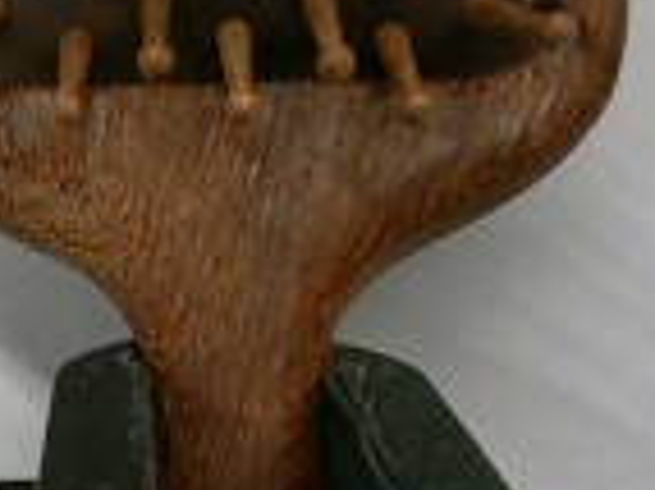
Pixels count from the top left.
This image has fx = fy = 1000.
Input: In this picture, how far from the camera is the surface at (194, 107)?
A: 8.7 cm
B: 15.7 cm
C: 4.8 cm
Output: A
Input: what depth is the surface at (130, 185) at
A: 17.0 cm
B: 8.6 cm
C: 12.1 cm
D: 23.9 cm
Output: B
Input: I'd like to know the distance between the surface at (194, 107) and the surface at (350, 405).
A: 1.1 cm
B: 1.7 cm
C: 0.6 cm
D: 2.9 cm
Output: D
